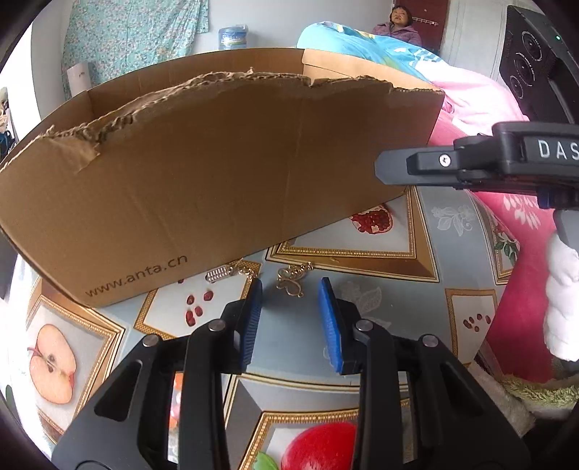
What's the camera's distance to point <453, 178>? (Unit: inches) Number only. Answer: 3.1
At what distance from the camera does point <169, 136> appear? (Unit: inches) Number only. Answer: 2.6
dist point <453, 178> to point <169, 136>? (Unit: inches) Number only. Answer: 4.7
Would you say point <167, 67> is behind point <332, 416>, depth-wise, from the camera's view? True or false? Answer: True.
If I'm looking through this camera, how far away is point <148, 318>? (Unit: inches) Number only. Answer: 4.3
